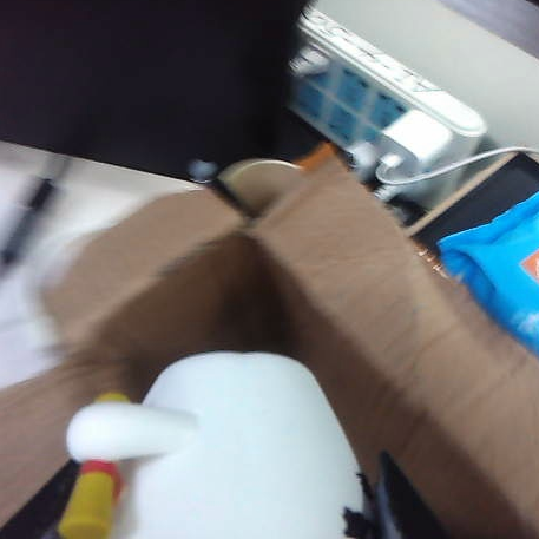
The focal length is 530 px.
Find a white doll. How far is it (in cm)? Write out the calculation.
Location: (247, 457)
Opposite edges: (67, 445), (349, 445)
Apparent size = 349 - 67 = 282 px
Real size ~ 4.6 cm
Depth = focal length * real size / apparent size = 530 * 4.6 / 282 = 8.6 cm
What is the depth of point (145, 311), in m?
0.25
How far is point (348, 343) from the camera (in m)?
0.23
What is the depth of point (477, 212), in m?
0.35
